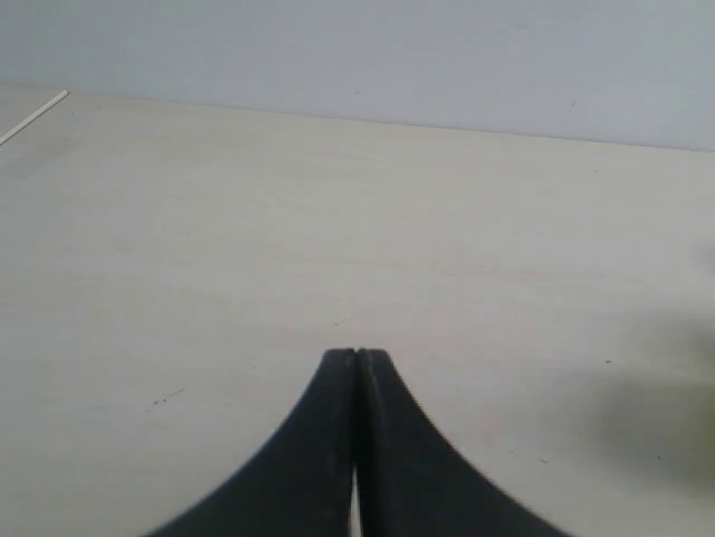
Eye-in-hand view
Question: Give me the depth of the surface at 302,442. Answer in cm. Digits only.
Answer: 7.9

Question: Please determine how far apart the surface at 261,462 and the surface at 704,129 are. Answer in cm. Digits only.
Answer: 72.8

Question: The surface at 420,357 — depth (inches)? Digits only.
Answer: 13.9

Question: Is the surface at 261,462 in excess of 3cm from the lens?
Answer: Yes.

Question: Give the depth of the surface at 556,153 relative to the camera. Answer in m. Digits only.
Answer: 0.622

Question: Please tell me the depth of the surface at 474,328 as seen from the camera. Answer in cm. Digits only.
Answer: 37.9

